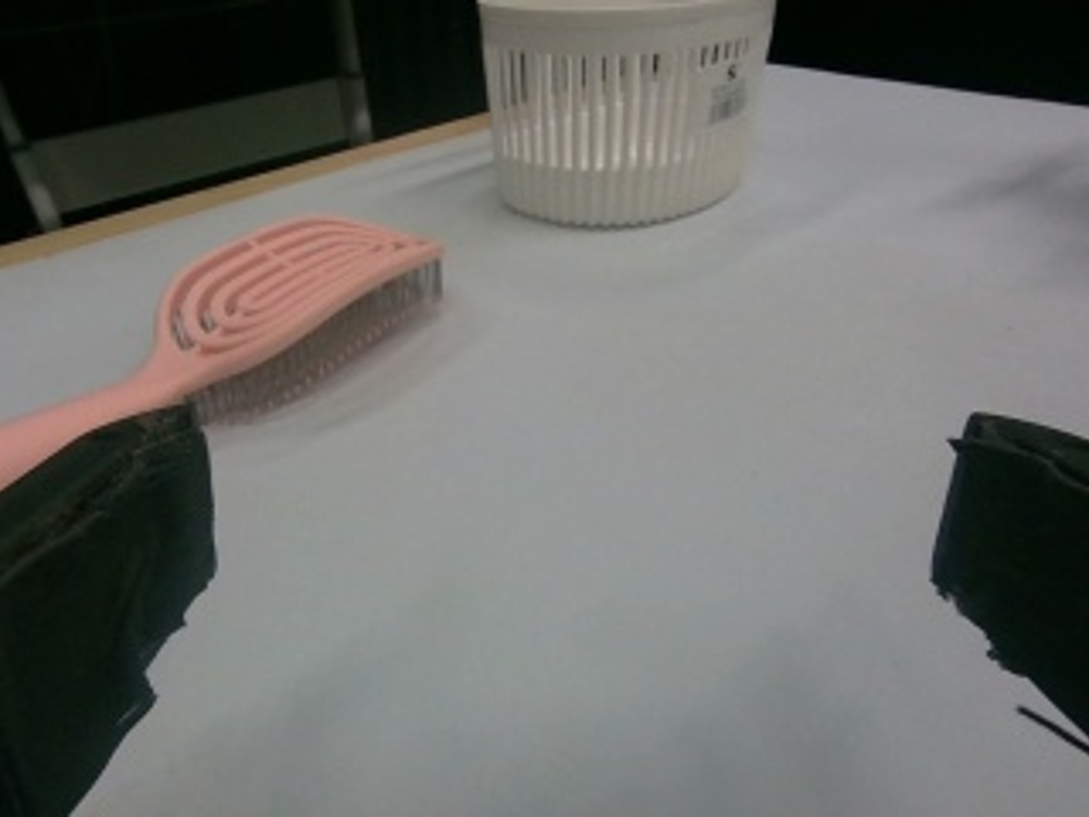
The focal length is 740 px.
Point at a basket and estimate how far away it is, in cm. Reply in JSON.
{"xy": [621, 76], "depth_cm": 33.0}
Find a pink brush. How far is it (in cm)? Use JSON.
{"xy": [280, 304], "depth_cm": 25.7}
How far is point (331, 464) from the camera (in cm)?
23.6
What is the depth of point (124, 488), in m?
0.07
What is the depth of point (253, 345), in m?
0.24
